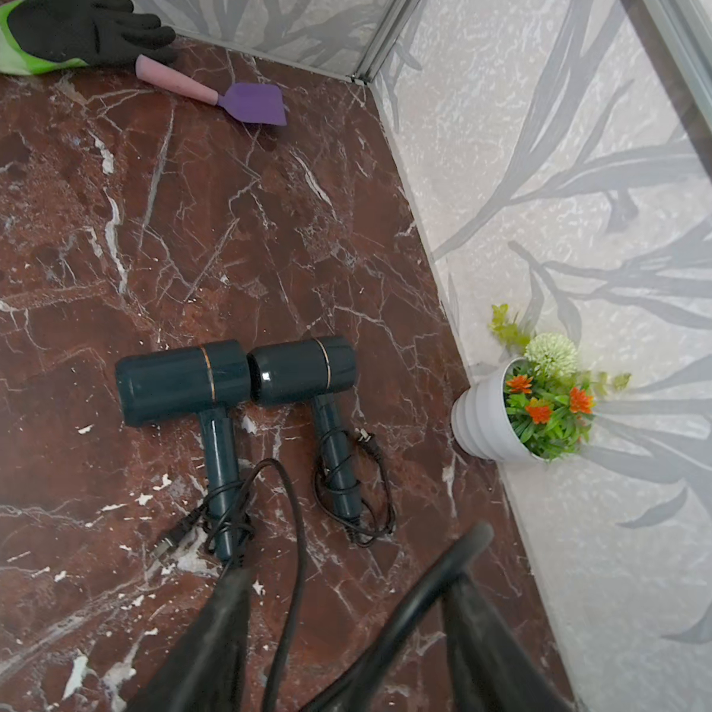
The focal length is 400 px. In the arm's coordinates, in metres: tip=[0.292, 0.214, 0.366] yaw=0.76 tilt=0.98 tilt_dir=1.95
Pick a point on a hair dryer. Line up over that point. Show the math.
Hair dryer: pixel (179, 381)
Where the gripper would land: (164, 557)
Offset right in the image ≈ -0.019 m, ignoring height (the point only appears right of the landing spot because of the viewpoint)
Offset up in the image ≈ 0.141 m
Image right, in the arm's axes = (cos(yaw), sin(yaw)) = (cos(0.76), sin(0.76)) = (0.725, 0.689)
Image up, in the arm's axes = (-sin(yaw), cos(yaw)) = (-0.689, 0.725)
Move = offset right × image right + offset up × image up = -0.019 × (0.725, 0.689) + 0.141 × (-0.689, 0.725) = (-0.111, 0.089) m
Goal = tip + move = (0.292, 0.214) + (-0.111, 0.089) = (0.181, 0.303) m
Distance to move = √((-0.111)² + 0.089²) = 0.142 m
Already lined up (within 0.02 m)? 0.142 ≥ 0.02, so no
